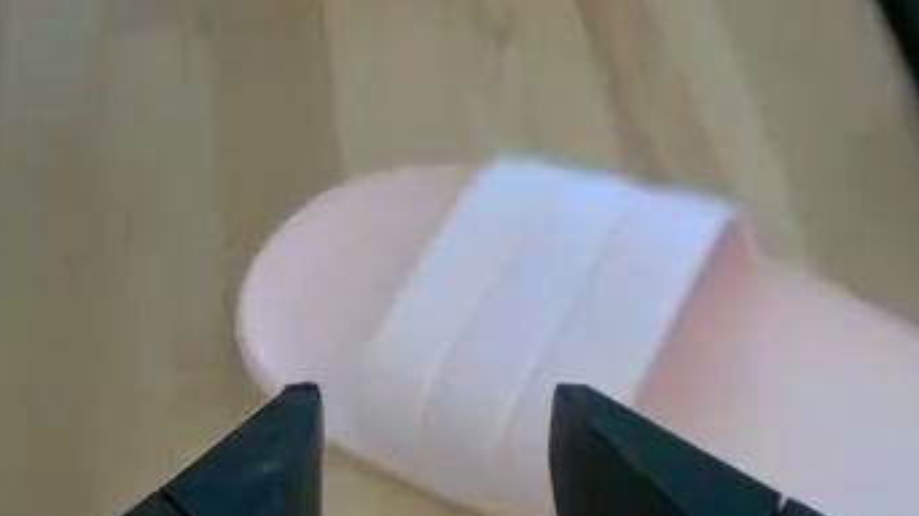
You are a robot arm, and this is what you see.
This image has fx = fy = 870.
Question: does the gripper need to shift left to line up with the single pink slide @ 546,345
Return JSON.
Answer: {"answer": false}

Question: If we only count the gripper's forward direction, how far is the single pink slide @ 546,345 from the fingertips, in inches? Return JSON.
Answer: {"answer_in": 4.3}

